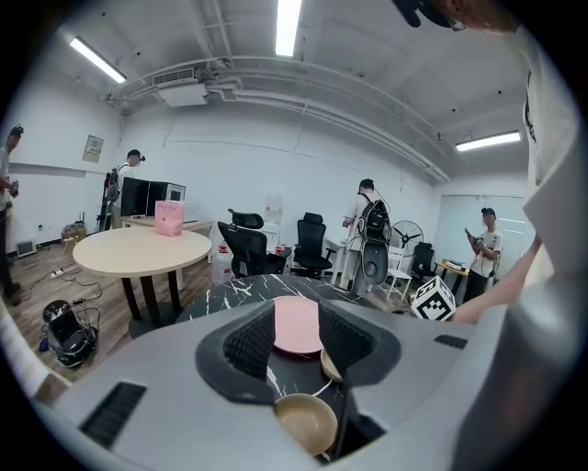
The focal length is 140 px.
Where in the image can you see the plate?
[297,325]

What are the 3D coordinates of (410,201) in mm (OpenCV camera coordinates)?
(2693, -780, 2616)

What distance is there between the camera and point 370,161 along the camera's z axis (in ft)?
7.82

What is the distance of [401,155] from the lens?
6.933 feet

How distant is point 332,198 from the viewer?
2357 mm

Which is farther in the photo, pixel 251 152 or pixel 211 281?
pixel 251 152

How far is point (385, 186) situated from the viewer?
2484 millimetres

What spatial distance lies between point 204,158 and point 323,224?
240.2cm

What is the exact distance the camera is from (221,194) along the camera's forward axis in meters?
2.11

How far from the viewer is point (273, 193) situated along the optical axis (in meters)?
2.21

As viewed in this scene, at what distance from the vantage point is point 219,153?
200.7 centimetres

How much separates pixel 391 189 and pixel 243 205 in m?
2.96

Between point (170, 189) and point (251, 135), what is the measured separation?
156.3 centimetres

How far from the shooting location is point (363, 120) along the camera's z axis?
5.550 ft

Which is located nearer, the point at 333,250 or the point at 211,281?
the point at 211,281

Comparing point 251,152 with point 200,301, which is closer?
point 200,301

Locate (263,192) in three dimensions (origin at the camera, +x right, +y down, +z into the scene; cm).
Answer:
(-50.8, -69.0, 219.5)

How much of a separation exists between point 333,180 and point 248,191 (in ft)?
4.83
